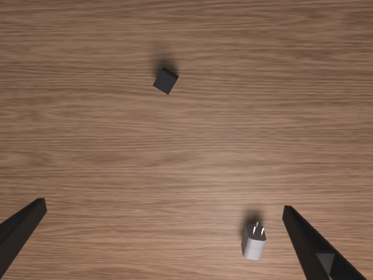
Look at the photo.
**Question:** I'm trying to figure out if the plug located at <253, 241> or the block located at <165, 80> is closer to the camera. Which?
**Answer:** The block

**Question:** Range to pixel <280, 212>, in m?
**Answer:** Around 0.457 meters

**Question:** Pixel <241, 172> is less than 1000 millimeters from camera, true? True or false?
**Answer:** True

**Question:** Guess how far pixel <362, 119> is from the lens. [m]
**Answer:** Around 0.390 meters

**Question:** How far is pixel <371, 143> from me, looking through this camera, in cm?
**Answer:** Around 40.3 centimeters

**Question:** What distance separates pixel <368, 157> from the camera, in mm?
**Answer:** Around 411 millimeters

